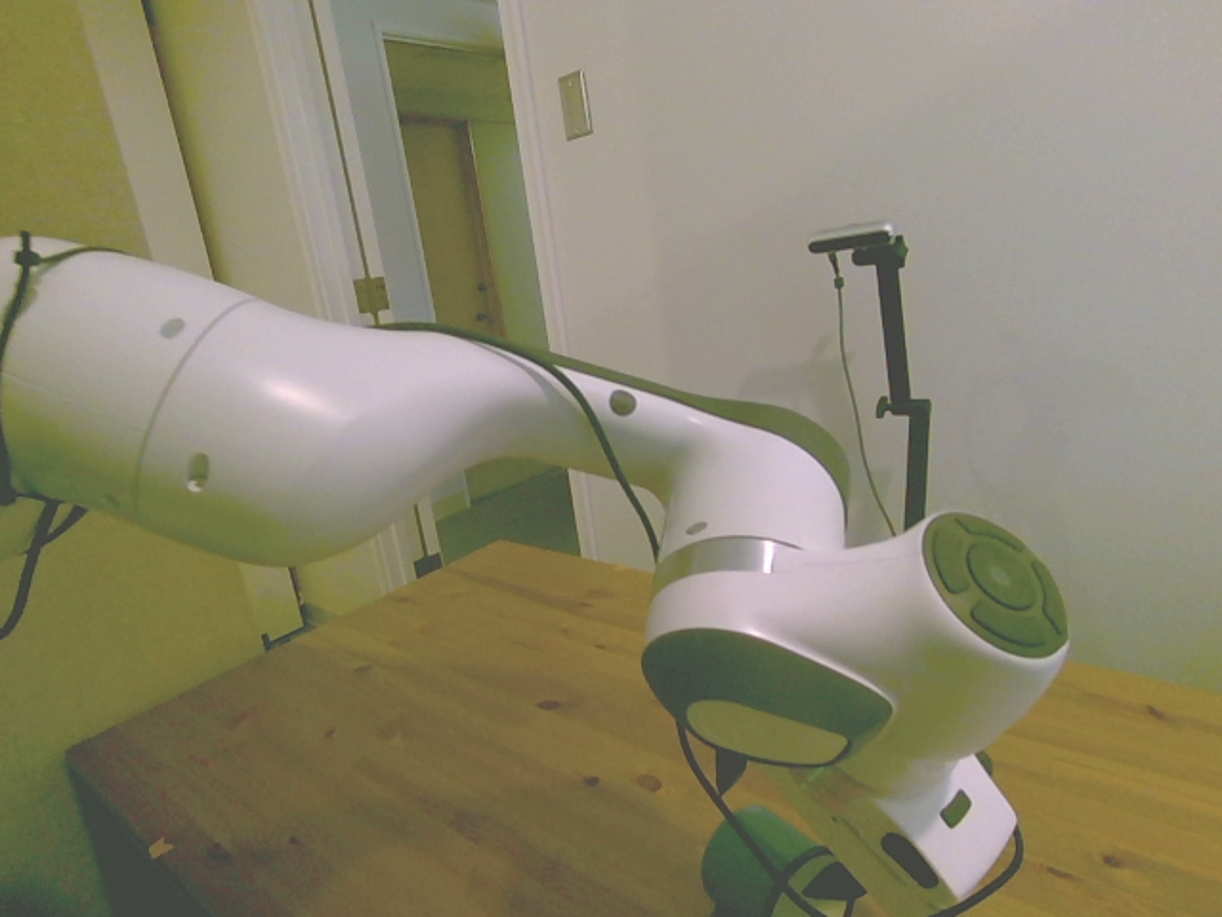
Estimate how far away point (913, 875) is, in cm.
38.2
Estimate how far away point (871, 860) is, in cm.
43.2
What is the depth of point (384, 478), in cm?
30.9
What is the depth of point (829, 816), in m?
0.448
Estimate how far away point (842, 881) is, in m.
0.478
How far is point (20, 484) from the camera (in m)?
0.295
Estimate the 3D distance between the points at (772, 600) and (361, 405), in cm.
18.5
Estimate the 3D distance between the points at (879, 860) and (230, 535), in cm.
38.3
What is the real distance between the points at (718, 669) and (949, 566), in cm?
10.1
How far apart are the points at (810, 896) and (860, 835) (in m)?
0.121
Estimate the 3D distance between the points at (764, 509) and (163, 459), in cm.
24.8
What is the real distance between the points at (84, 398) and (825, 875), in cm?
49.4
